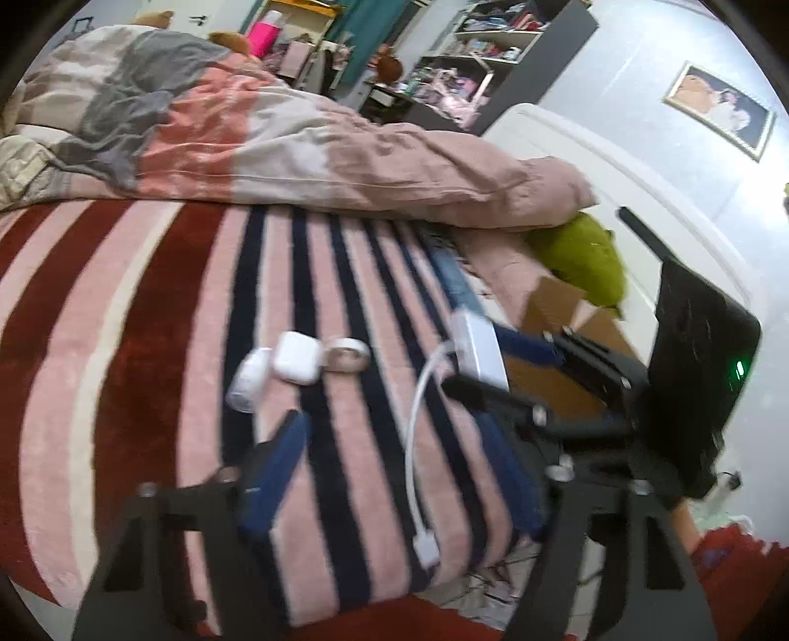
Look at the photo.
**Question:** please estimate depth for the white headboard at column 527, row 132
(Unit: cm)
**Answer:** Close to 106.8 cm.

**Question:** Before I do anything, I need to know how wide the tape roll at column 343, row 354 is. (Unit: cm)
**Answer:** Close to 4.5 cm.

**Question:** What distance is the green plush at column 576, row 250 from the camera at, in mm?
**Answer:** That's 675 mm.

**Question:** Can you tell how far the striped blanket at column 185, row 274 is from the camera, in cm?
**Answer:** It's 26.7 cm away.

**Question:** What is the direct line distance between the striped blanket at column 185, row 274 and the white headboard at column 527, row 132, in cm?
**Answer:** Just about 144.9 cm.

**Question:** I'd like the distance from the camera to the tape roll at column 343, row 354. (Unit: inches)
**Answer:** 11.3 in from the camera.

